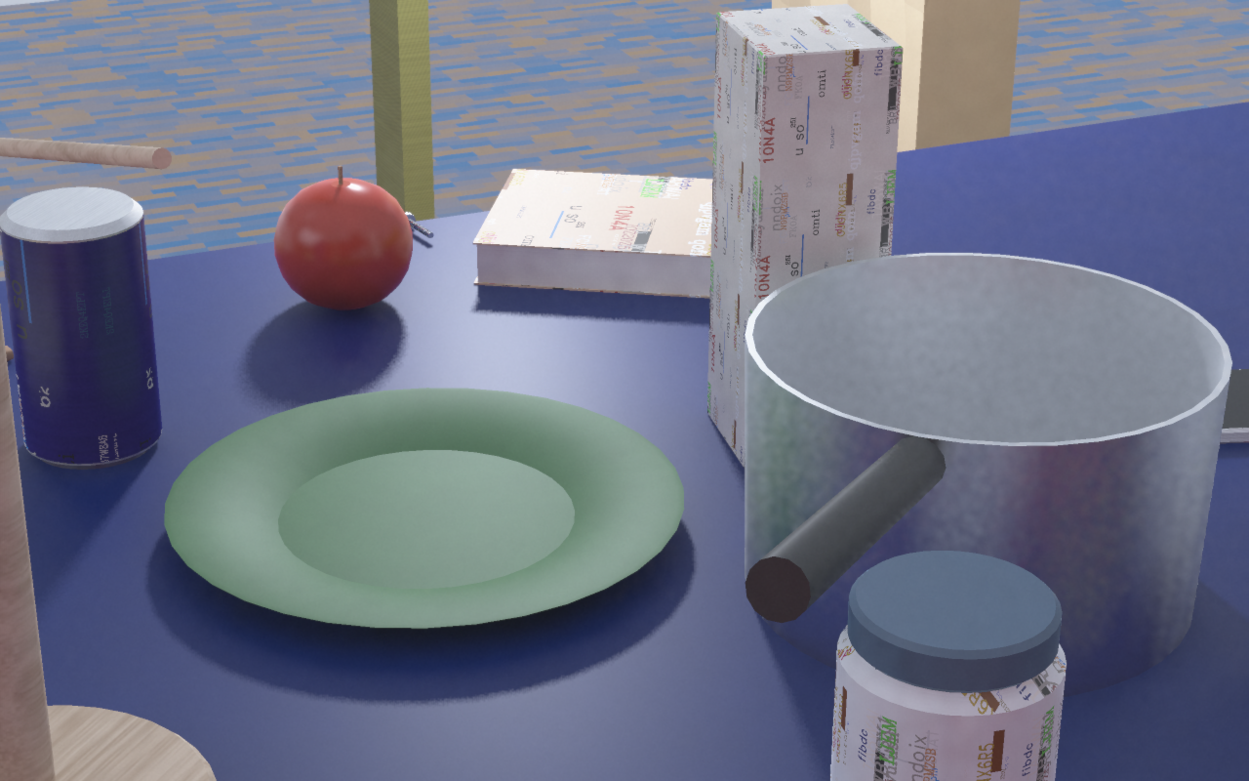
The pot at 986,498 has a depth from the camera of 87.9 centimeters.
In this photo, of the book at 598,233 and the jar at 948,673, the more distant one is the book.
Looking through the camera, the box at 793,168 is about 103.5 centimeters away.
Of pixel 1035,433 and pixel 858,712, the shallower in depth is pixel 858,712.
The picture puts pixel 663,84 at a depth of 483.1 centimeters.
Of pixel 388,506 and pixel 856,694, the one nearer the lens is pixel 856,694.
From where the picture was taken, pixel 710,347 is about 114.1 centimeters away.
